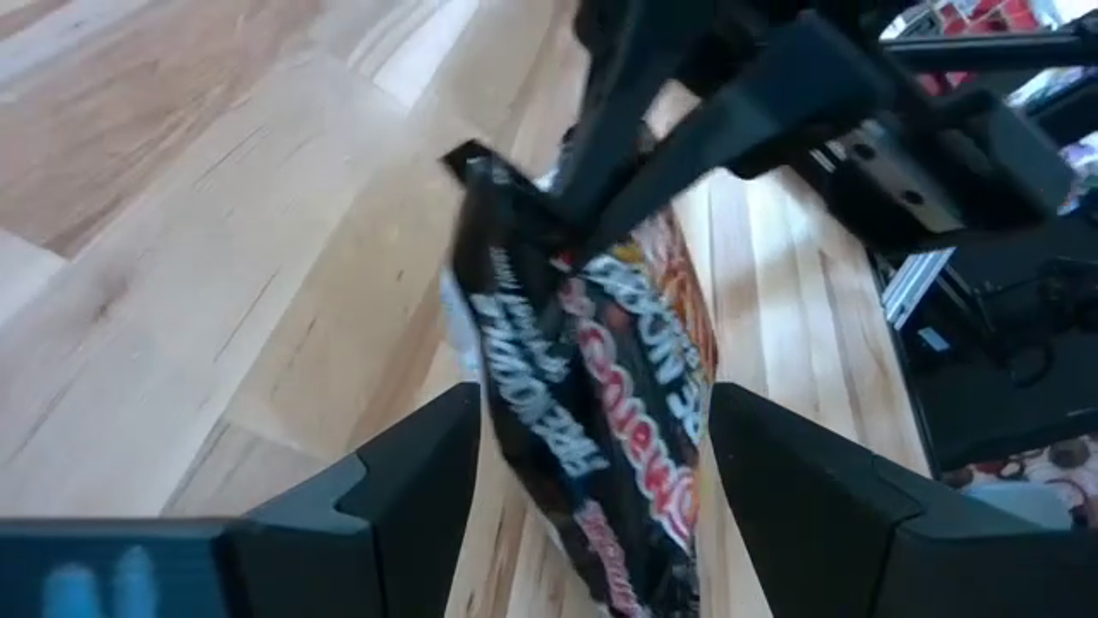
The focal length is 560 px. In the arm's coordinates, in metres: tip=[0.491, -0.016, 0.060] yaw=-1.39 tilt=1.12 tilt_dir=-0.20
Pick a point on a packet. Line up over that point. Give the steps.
Packet: pixel (589, 340)
Going straight down, the gripper lands at: (535, 448)
Error right in the picture ≈ 0.004 m
Error up in the picture ≈ 0.023 m
Picture right, in the arm's axes = (cos(yaw), sin(yaw)) = (cos(-1.39), sin(-1.39)) = (0.180, -0.984)
Picture up, in the arm's axes = (-sin(yaw), cos(yaw)) = (0.984, 0.180)
Move = error right * picture right + error up * picture up = 0.004 * (0.180, -0.984) + 0.023 * (0.984, 0.180) = (0.023, 0.000) m
Goal = tip + move = (0.491, -0.016) + (0.023, 0.000) = (0.514, -0.016) m
Length of the move = sqrt(0.023^2 + 0.000^2) = 0.023 m
Lined up already (within 0.02 m)? 0.023 >= 0.02, so no
